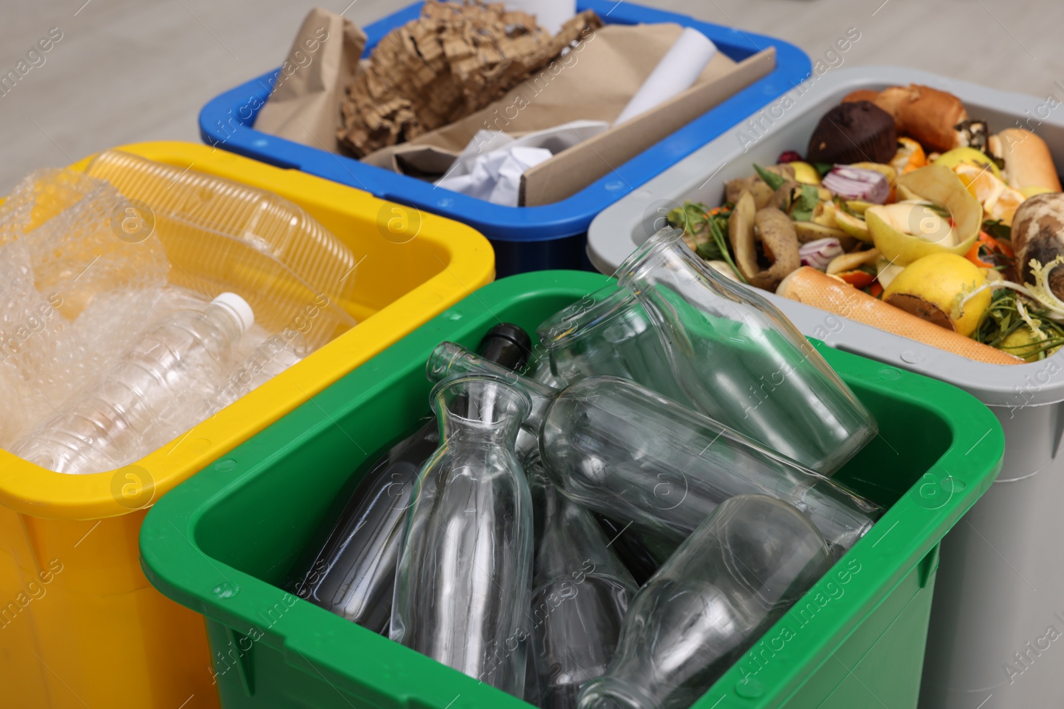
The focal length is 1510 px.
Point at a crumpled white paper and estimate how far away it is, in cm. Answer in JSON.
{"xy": [510, 161], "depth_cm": 123.8}
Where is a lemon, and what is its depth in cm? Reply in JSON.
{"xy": [941, 292], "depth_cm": 108.4}
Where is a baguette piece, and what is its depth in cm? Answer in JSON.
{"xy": [882, 315], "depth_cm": 107.2}
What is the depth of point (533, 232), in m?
1.14
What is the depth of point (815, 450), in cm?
90.0
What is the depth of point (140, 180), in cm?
119.5
